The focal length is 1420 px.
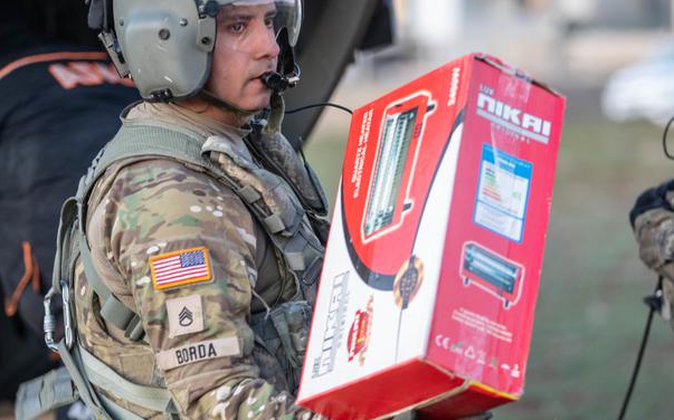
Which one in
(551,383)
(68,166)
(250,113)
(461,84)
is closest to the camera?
(461,84)

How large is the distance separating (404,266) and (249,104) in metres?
0.71

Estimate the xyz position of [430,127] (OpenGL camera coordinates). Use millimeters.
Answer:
(175, 154, -2663)

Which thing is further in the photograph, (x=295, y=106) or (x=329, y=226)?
(x=295, y=106)

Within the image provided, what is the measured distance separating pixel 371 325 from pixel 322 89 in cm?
258

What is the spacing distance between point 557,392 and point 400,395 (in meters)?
5.83

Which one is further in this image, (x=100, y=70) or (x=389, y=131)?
(x=100, y=70)

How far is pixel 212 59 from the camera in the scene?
3.07m

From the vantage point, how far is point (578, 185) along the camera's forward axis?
1629 cm

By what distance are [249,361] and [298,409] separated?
0.56 ft

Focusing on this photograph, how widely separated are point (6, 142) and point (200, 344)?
91.8 inches

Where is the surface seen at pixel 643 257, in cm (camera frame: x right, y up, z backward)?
(87, -13, -406)

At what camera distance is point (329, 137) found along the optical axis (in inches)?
934

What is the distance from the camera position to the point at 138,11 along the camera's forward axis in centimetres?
307

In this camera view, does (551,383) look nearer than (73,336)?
No

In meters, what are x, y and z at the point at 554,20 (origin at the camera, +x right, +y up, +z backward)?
(8.51, 7.40, -55.63)

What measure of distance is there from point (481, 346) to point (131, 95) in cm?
284

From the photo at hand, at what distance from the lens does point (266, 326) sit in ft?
9.71

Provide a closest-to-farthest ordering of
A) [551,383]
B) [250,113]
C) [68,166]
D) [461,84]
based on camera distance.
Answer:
1. [461,84]
2. [250,113]
3. [68,166]
4. [551,383]

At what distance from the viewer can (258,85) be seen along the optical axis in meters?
3.09

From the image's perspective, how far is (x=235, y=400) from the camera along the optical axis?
272cm

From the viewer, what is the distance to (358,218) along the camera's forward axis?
109 inches

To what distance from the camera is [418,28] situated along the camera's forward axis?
5247 cm
